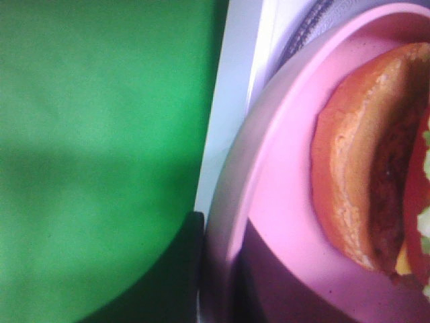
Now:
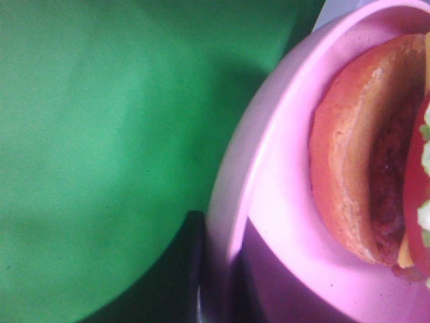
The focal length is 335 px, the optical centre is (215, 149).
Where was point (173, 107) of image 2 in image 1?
[52, 160]
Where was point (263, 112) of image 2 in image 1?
moved
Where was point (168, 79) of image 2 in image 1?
[28, 128]
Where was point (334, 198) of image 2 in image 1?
moved
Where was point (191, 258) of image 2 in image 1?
on the gripper
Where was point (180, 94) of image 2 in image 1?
[57, 140]
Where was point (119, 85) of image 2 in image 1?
out of view
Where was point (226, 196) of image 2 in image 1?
moved
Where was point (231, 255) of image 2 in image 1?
moved
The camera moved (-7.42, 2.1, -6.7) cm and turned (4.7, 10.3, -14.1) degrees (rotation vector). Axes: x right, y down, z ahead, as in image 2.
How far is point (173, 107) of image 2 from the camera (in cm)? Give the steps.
Same point in image 1: (52, 160)
Lens distortion: small
Corrected for the turn = (52, 160) rotated by (-4.7, -10.3, 14.1) degrees = (-31, 137)
Parallax in x = -31 - 173 = -204 px
Pixels from centre = -31 - 215 = -246 px
Depth = (focal length · move right - pixels from centre · move ahead) / parallax = (335 · (-7.42) - (-246) · (-6.7)) / (-204) = (-2485.7 - 1648.2) / (-204) = -4133.9 / (-204) = 20.3 cm
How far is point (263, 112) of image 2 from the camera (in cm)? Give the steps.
Same point in image 1: it moved, so can't triangulate
Depth ≈ 9.5 cm
